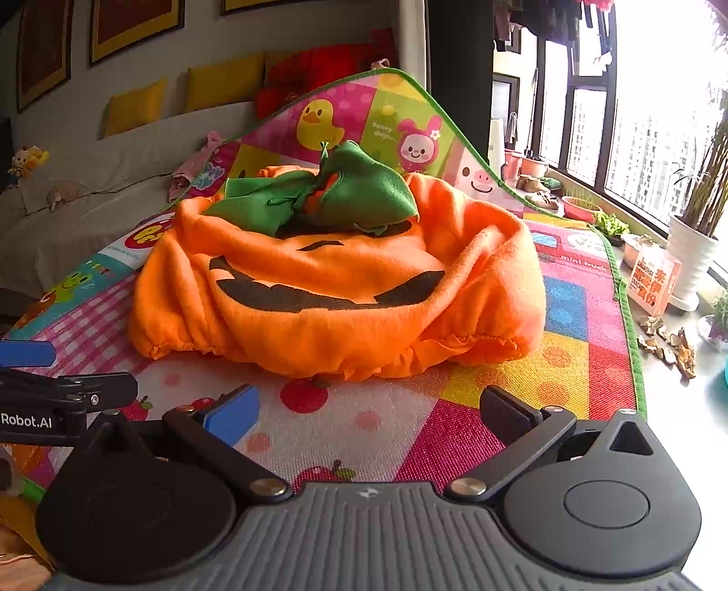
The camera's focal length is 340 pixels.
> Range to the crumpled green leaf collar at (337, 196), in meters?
about 0.324 meters
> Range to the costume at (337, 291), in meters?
about 0.253 meters
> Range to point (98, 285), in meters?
about 0.326 meters
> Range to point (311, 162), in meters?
about 0.689 meters
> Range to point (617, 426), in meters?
about 0.069 meters
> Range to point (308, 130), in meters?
about 0.668 meters
